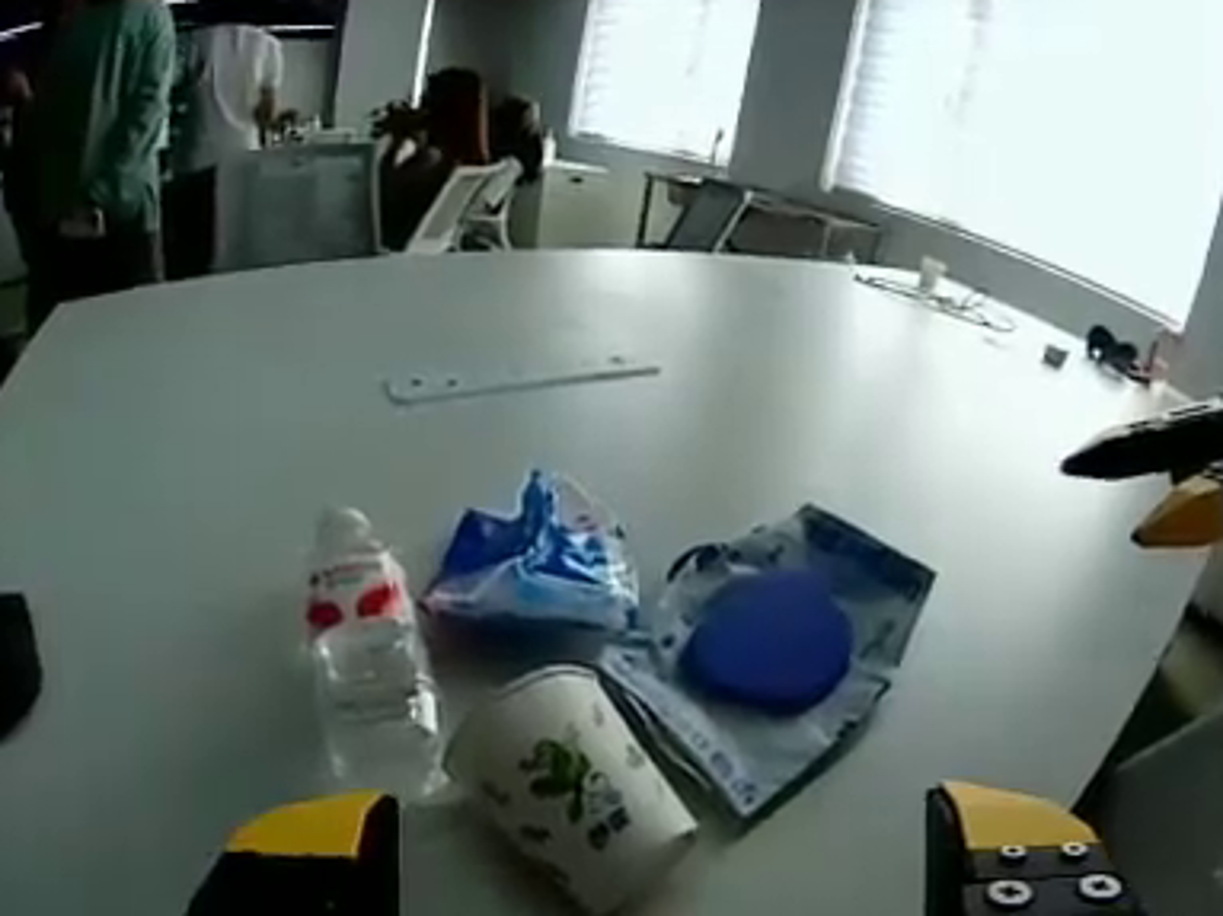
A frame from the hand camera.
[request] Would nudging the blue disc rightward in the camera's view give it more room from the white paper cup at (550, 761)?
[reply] Yes.
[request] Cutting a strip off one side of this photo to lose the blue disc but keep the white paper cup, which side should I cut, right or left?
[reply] Right.
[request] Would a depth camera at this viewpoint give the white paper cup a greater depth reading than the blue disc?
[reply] No.
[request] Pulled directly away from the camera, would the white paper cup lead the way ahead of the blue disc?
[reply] No.
